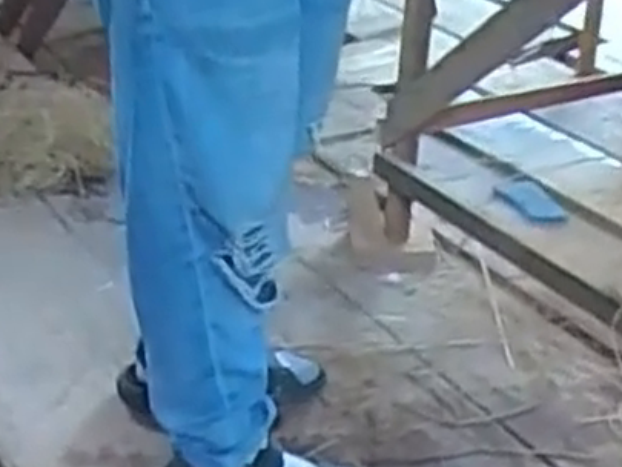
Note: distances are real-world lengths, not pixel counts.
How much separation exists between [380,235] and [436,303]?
212 mm

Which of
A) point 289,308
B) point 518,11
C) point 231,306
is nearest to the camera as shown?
point 231,306

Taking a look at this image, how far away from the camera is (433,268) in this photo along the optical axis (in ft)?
6.27

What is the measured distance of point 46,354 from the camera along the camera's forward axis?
1.69 meters

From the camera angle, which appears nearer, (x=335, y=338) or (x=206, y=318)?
(x=206, y=318)

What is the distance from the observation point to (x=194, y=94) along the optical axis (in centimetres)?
107.1

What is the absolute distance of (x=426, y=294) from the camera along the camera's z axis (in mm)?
1857

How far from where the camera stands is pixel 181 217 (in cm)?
113.8

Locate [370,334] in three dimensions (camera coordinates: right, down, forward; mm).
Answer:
(94, 157, 1691)

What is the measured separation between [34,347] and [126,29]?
0.80 metres

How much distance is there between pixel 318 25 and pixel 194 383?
17.50 inches

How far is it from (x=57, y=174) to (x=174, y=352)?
0.96 m

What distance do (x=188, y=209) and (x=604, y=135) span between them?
1.51 meters

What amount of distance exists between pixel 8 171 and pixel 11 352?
1.725 feet

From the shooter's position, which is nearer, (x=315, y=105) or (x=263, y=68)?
(x=263, y=68)

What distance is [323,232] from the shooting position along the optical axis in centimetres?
204.9

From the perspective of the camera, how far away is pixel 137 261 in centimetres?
119.2

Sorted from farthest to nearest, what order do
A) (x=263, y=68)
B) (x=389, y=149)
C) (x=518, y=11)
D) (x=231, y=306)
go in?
(x=389, y=149) > (x=518, y=11) > (x=231, y=306) > (x=263, y=68)

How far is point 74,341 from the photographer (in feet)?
5.63

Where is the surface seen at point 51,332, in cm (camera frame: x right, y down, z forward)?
(-40.4, 15.5, 173.2)

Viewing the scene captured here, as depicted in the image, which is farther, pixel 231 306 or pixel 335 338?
pixel 335 338

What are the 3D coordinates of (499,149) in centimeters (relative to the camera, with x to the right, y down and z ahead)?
(41.9, -18.5, 237.8)

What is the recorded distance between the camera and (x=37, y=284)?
1848mm
